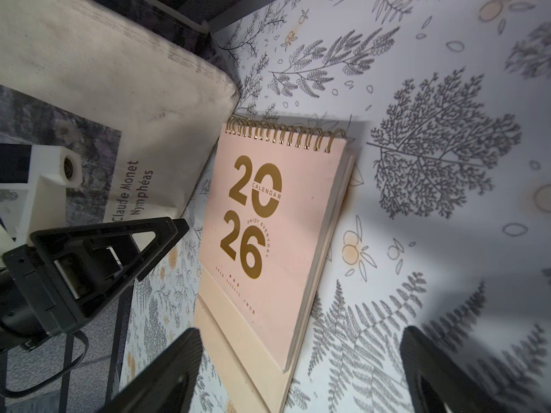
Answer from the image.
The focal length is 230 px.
I'd like the distance from the camera to pixel (528,305). [centimeters]
7.0
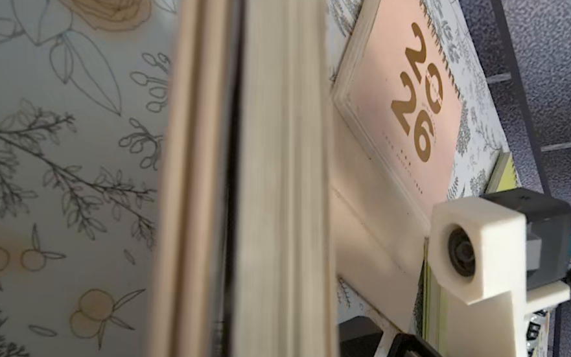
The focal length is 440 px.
I'd like the distance from the camera to pixel (136,282). [centimeters]
16.3
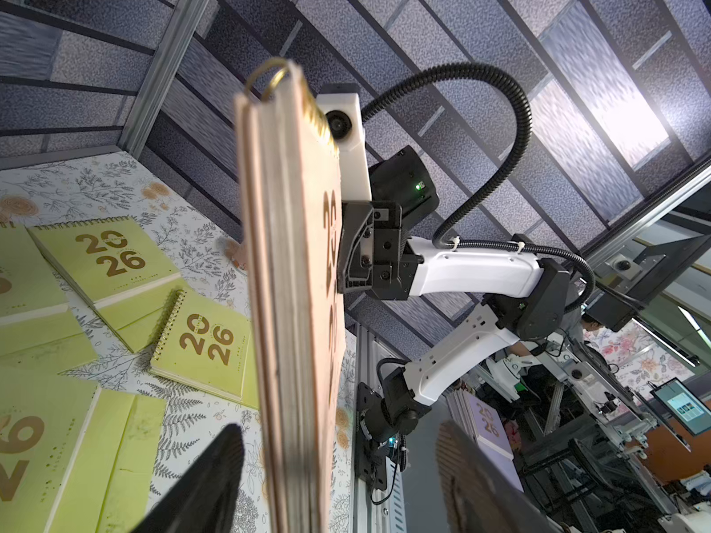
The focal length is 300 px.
I'd like the distance from the camera to pixel (204,506). [centimeters]
6.7
